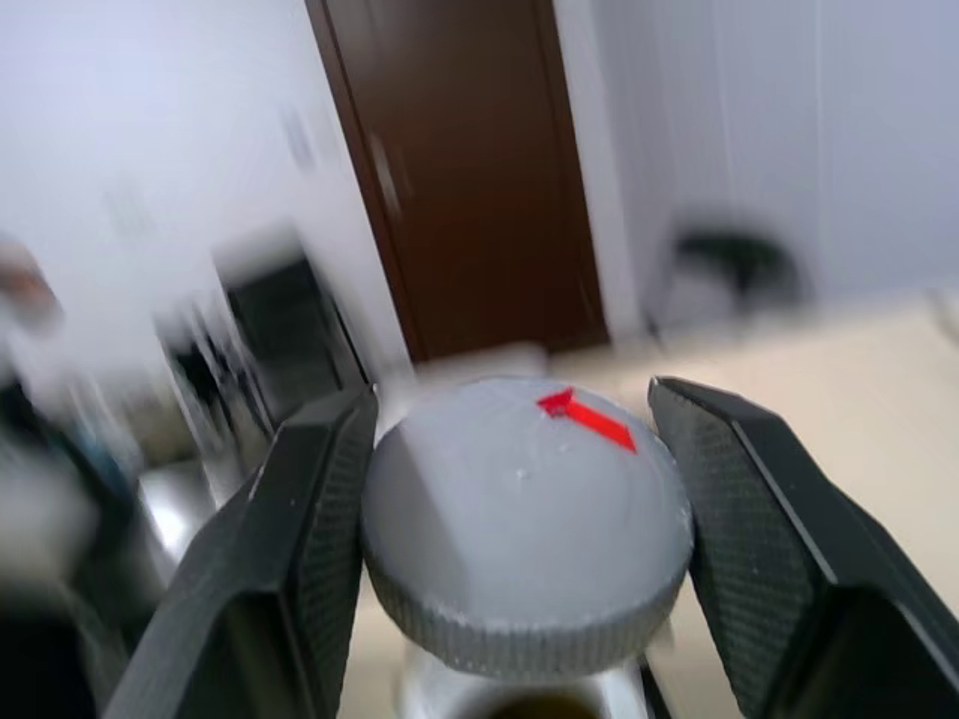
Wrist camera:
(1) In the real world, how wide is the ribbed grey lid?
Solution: 4.3 centimeters
